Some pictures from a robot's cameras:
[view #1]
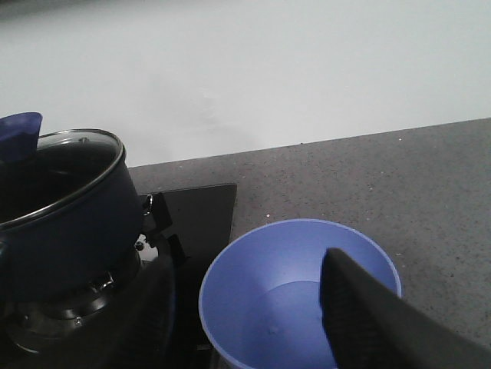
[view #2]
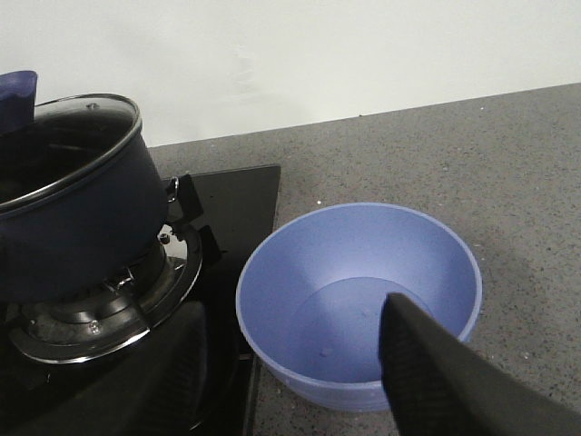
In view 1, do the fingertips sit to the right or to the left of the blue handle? right
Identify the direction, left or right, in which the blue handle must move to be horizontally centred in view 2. right
